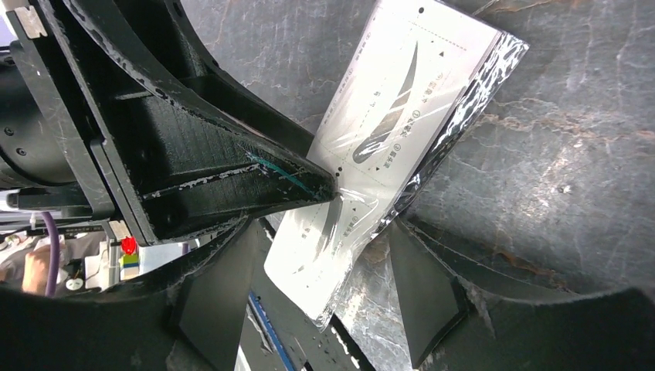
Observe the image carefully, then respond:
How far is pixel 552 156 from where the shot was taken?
0.105 meters

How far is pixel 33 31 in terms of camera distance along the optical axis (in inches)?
4.28

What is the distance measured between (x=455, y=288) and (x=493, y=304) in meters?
0.017

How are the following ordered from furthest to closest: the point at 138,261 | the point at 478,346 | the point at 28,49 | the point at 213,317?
the point at 138,261
the point at 28,49
the point at 213,317
the point at 478,346

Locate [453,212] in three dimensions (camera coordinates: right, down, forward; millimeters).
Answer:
(51, 10, 133)

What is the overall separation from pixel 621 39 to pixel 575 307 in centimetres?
9.0

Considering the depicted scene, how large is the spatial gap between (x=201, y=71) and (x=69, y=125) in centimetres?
6.7

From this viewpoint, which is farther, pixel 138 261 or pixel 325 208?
pixel 138 261

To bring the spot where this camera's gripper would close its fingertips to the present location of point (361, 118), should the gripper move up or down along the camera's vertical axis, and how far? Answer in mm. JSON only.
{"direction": "up", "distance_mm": 45}

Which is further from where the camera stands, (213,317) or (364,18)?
(364,18)

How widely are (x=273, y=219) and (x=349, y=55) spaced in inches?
5.18

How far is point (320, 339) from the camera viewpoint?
205 millimetres

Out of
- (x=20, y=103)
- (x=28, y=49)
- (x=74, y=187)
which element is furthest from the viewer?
(x=74, y=187)

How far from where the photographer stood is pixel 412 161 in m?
0.132

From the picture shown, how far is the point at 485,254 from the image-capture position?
122mm

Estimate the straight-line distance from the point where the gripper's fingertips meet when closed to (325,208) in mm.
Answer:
15

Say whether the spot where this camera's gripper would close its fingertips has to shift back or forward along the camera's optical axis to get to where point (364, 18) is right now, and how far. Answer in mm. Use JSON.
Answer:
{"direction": "forward", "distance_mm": 24}

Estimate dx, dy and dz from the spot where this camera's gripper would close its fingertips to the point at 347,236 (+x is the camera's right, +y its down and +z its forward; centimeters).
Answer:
(1.2, 0.7, 0.6)

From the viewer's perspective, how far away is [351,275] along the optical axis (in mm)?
182

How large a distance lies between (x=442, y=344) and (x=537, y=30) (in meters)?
0.102

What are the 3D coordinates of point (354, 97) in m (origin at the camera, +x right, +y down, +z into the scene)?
(0.012, -0.038, 0.142)

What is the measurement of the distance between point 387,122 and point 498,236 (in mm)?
59

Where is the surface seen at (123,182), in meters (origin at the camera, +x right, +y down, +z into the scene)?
(-0.077, -0.001, 0.127)

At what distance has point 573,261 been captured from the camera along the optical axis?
0.330 feet

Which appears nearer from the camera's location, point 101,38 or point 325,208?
point 101,38

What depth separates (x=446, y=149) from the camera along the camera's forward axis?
0.426 ft

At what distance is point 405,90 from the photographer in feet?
0.414
